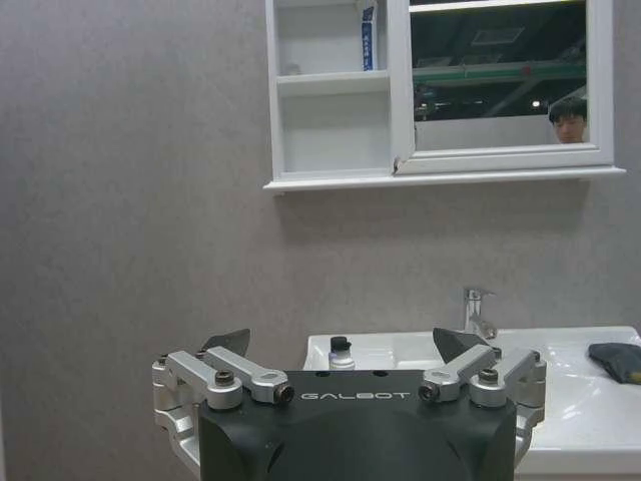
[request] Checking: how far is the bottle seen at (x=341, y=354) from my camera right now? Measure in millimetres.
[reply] Roughly 632 mm from the viewpoint.
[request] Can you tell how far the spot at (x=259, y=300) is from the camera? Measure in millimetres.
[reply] Depth: 959 mm.
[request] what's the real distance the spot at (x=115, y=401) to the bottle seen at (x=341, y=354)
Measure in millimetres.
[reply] approx 706 mm
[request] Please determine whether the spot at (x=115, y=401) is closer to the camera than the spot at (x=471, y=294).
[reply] No.
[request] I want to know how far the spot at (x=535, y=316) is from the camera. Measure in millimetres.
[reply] Somewhere near 930 mm.
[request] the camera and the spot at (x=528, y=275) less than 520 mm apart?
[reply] No.
